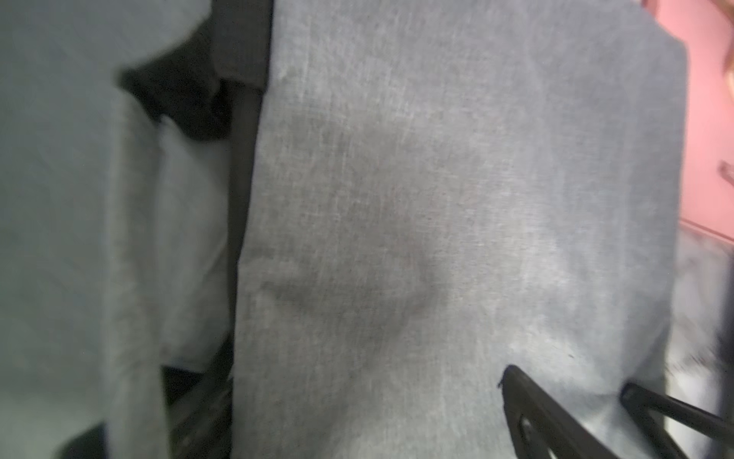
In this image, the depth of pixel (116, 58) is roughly 91 mm.
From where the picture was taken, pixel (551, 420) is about 68 mm away.
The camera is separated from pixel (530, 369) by 140 mm.
